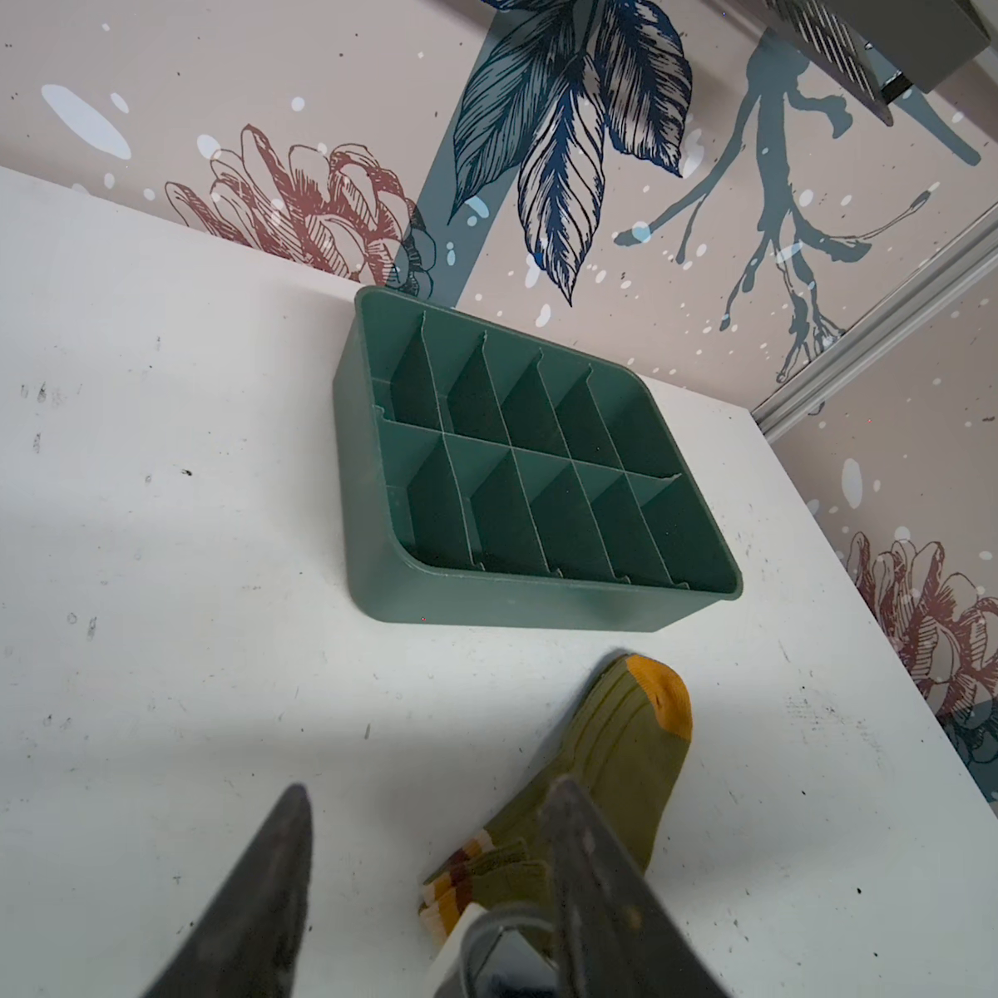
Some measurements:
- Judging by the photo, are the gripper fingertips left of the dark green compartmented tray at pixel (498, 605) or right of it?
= left
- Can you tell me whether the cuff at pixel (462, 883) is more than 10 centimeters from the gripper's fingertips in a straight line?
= yes
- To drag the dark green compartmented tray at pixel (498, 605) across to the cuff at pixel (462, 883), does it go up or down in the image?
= down
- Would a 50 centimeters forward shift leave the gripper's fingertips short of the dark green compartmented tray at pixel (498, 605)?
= no
